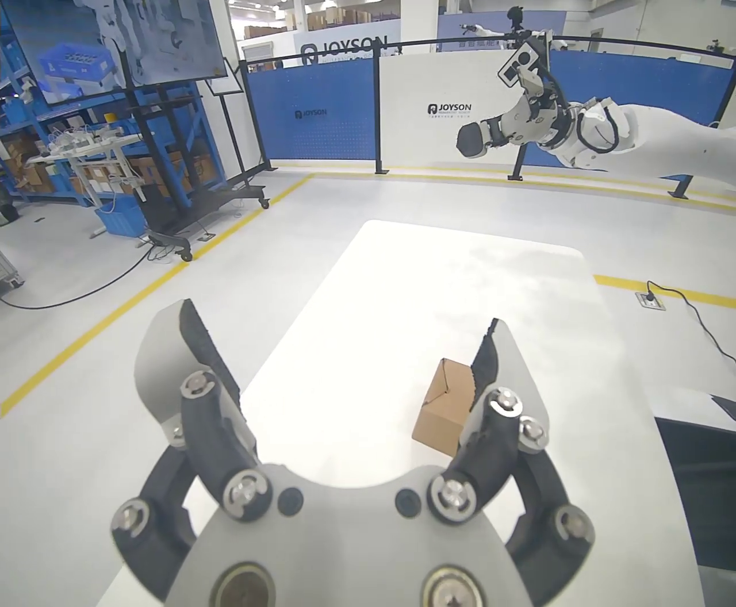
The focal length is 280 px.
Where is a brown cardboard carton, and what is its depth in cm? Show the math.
Pixel: (448, 401)
Opposite edges: (432, 447), (461, 363)
Span in pixels = √((461 - 432)² + (447 - 363)²) = 89 px
Physical span ≈ 11.3 cm
Depth = focal length × physical span / span in pixels = 280 × 11.3 / 89 = 35.6 cm
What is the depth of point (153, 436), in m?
0.998
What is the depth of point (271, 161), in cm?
362.8
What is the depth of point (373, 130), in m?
2.942
